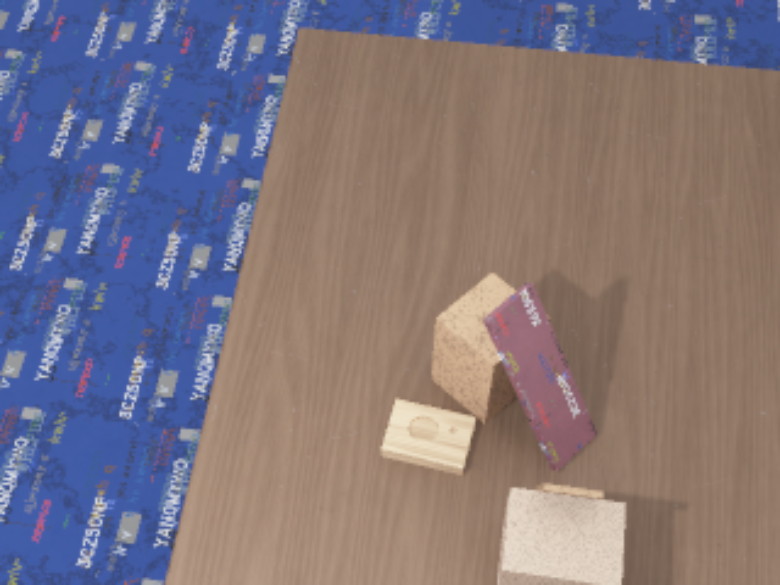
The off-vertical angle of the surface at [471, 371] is 0 degrees.
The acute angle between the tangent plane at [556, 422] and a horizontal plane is 54 degrees.
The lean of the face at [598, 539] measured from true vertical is 90 degrees.
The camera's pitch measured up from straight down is 36 degrees.
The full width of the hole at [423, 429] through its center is 27 mm.
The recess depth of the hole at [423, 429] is 4 mm.
